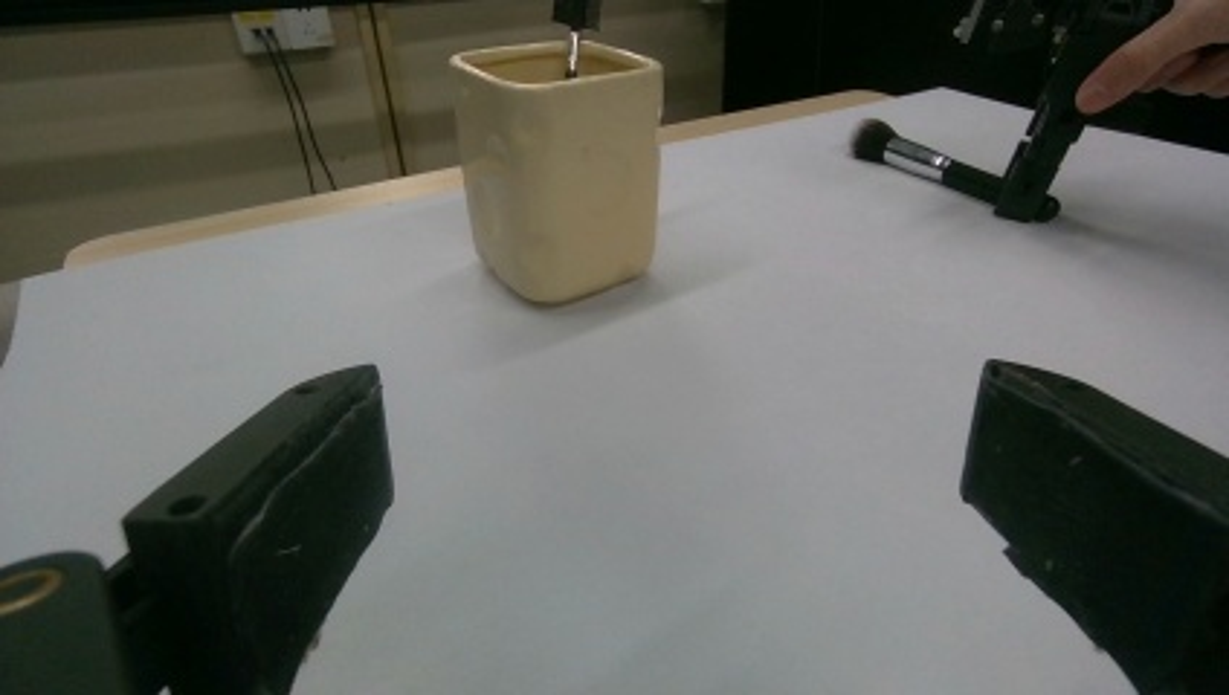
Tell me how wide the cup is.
It measures about 9.6 cm.

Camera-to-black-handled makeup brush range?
Approximately 45.3 cm.

